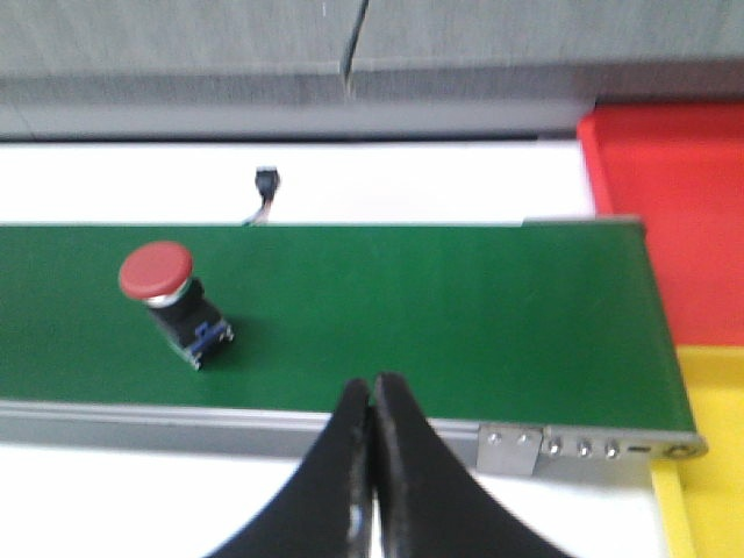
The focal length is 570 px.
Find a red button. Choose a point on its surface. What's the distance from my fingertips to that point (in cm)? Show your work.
Where the fingertips would meet: at (383, 422), depth: about 11.7 cm
Red button: at (154, 272), depth: about 30.1 cm
Ahead = object depth - fingertip depth = 30.1 - 11.7 = 18.4 cm
Right of the fingertips: about -11.5 cm
Down from the fingertips: about -2.8 cm
Total distance = sqrt(ahead^2 + right^2 + down^2) = sqrt(18.4^2 + (-11.5)^2 + (-2.8)^2) = 21.9 cm
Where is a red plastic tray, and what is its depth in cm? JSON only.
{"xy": [665, 163], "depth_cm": 51.4}
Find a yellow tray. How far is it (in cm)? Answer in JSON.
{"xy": [699, 491], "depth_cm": 33.7}
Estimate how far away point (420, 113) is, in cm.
54.8
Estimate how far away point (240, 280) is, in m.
0.39
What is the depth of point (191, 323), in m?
0.32
